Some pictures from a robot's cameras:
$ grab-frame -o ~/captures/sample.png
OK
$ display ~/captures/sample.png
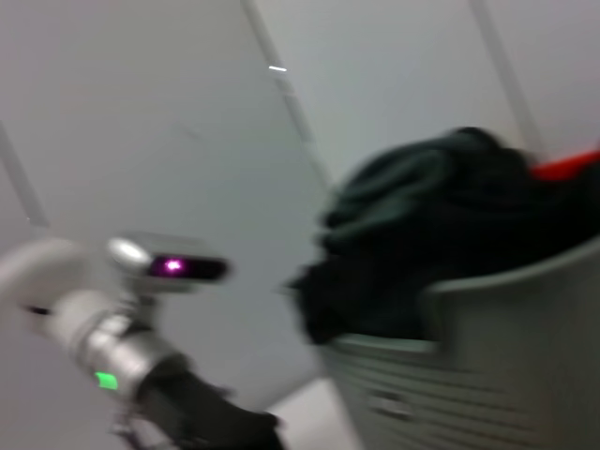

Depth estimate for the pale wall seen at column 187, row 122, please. It's 818 millimeters away.
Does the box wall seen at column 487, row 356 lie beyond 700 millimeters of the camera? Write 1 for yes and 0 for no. 0
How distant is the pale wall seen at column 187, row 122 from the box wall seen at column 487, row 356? Around 631 millimeters.
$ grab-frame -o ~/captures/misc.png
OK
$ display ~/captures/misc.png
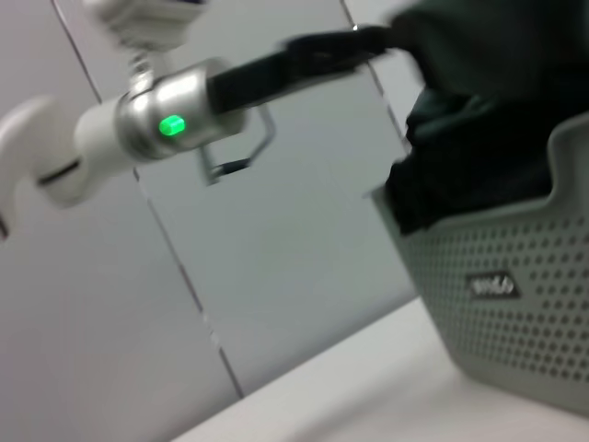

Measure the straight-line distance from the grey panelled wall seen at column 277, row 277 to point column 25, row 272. About 329 millimeters, straight-line.
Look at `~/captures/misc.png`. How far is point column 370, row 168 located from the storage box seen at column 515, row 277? Roughly 519 millimeters in a straight line.
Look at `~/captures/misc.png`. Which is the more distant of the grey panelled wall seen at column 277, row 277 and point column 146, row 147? I think the grey panelled wall seen at column 277, row 277.
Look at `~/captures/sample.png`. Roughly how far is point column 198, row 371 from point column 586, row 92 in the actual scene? Approximately 584 millimeters.
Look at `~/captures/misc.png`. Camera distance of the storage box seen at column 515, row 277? I'd estimate 377 millimeters.
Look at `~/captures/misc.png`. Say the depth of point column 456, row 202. Maybe 406 millimeters.
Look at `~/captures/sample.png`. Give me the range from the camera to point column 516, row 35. Depth: 589 millimeters.
